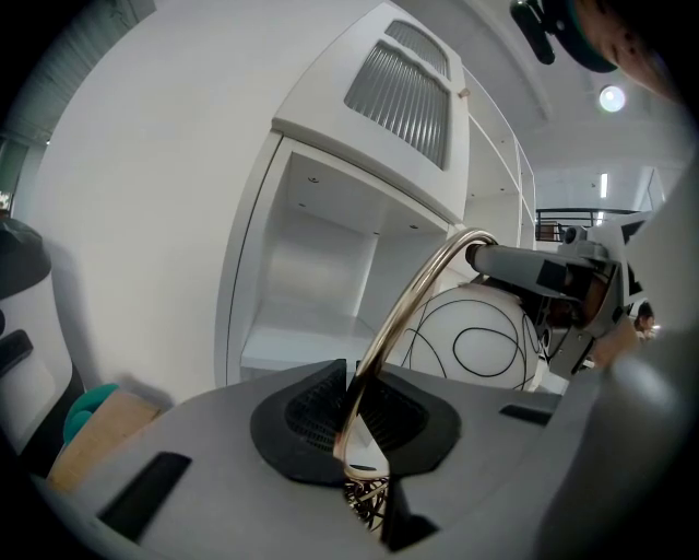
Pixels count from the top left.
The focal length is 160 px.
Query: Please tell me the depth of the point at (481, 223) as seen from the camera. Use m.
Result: 0.522 metres.
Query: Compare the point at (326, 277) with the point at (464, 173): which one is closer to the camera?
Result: The point at (464, 173).
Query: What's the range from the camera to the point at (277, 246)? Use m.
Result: 0.366 metres.
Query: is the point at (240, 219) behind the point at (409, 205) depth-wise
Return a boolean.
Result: False
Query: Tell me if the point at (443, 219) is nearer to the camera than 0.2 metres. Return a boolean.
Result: False
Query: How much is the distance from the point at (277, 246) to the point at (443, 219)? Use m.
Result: 0.348 metres.
